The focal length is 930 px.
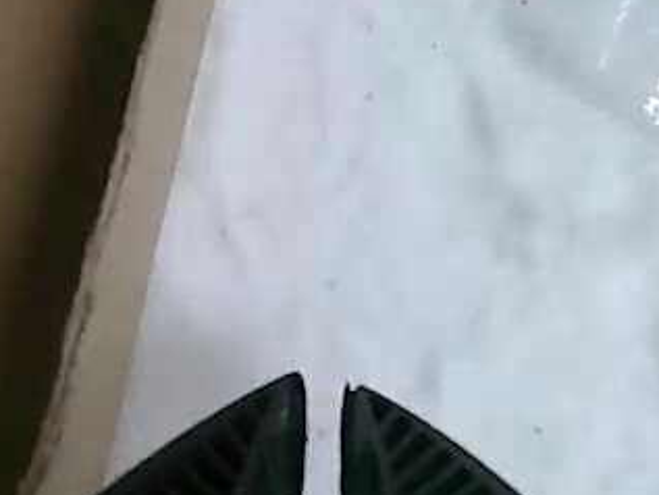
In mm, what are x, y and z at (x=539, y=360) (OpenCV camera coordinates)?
(37, 20, 163)

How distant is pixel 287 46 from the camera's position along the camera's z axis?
17.9 centimetres

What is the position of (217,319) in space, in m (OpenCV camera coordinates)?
(-0.019, 0.012, 0.163)

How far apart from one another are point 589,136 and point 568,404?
51 millimetres

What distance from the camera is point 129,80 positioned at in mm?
174

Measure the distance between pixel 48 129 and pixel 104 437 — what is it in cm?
5.7

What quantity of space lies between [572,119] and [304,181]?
52 mm

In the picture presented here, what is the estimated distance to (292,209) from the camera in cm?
16.9

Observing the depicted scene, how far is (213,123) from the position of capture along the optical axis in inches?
6.85

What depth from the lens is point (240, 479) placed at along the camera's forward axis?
4.43 inches

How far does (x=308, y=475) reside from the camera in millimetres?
157

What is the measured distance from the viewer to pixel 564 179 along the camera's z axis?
0.568ft

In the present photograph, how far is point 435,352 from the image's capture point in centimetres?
16.3

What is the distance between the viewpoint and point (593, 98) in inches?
7.02

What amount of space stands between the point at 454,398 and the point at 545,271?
0.029m

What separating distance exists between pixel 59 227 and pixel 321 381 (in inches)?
2.08

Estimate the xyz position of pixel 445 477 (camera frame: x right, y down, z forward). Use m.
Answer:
(0.014, 0.028, 0.111)

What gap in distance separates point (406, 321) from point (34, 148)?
73 mm
